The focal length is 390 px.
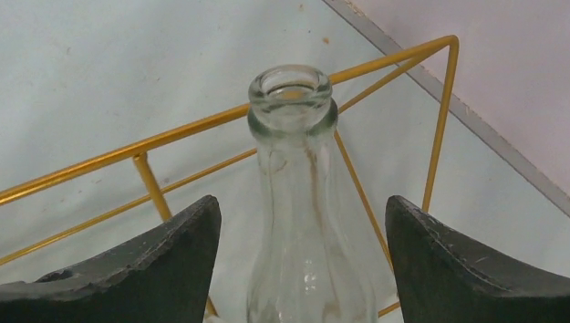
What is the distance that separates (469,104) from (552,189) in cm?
15.5

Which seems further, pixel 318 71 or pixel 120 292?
pixel 318 71

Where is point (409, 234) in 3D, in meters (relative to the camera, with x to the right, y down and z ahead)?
(0.036, 0.021, 0.111)

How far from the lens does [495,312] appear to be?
2.35 inches

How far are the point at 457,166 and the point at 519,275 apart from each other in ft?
1.289

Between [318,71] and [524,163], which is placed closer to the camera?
[318,71]

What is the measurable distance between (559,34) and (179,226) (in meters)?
0.346

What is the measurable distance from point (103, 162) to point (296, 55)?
0.921ft

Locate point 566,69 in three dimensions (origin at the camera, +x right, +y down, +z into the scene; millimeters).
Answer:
(249, -81, 332)

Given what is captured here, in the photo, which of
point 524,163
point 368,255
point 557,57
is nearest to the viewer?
point 557,57

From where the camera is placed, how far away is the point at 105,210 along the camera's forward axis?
1.138 ft

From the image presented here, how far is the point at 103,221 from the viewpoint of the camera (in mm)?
346

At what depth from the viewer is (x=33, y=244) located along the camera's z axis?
331 mm

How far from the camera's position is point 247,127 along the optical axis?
1.260ft

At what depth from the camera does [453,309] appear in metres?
0.077

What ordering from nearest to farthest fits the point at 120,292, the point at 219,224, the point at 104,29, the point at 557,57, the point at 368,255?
the point at 120,292, the point at 219,224, the point at 557,57, the point at 104,29, the point at 368,255

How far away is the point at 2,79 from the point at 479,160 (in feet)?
1.571

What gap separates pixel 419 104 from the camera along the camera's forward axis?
0.431 m

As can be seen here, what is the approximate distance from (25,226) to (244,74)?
23.1 cm

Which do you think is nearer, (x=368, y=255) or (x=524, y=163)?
(x=368, y=255)

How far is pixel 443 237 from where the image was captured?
96 mm

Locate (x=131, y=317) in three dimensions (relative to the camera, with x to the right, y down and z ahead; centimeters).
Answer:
(-2.9, 3.0, 7.7)

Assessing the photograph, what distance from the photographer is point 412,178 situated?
1.374 ft
